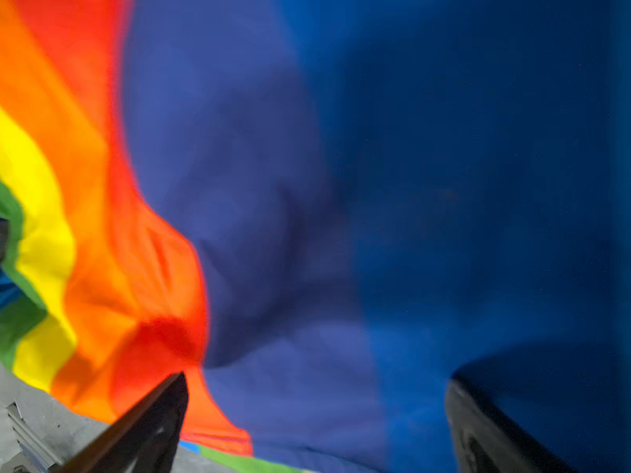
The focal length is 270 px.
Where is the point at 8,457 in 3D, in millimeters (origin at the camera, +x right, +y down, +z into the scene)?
(-606, 410, 530)

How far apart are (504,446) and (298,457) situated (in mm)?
105

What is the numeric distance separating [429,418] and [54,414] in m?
0.52

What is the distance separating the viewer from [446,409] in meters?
0.10

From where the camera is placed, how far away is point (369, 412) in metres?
0.11

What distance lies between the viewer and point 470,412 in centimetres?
7.8

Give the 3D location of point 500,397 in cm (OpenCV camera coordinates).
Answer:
(6.0, 4.9, 8.6)

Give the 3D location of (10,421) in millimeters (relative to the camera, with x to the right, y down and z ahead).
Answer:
(-604, 344, 530)

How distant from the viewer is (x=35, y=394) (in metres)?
0.40

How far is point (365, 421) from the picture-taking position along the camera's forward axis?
112mm

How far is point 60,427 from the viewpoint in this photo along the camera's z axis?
0.37 meters

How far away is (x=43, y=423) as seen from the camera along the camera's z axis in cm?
41.9

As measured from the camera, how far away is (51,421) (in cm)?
39.1

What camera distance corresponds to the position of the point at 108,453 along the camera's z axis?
0.06m
